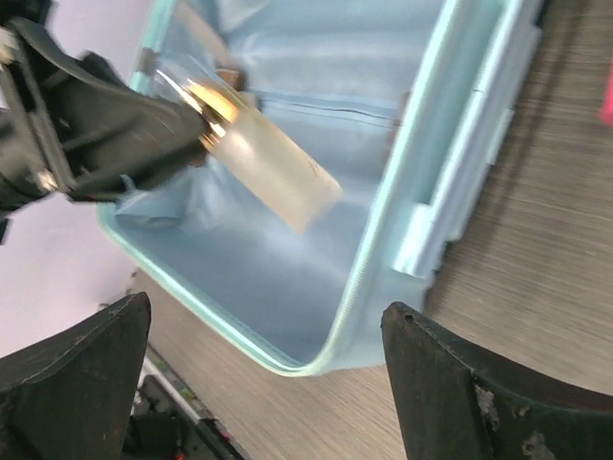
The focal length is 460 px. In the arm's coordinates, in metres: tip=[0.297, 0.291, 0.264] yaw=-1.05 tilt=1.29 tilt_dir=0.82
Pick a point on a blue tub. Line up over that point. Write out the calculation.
Blue tub: at (341, 54)
Going straight down, the gripper lands at: (527, 348)
Offset right in the image ≈ -0.122 m
Offset up in the image ≈ 0.296 m
Image right, in the arm's axes = (cos(yaw), sin(yaw)) = (cos(-1.05), sin(-1.05)) = (0.498, -0.867)
Image up, in the arm's axes = (-sin(yaw), cos(yaw)) = (0.867, 0.498)
Move = offset right × image right + offset up × image up = -0.122 × (0.498, -0.867) + 0.296 × (0.867, 0.498) = (0.196, 0.253) m
New position = tip + move = (0.297, 0.291) + (0.196, 0.253) = (0.493, 0.544) m
Length of the move = √(0.196² + 0.253²) = 0.320 m
Lined up before the move (within 0.02 m)? 0.320 ≥ 0.02, so no
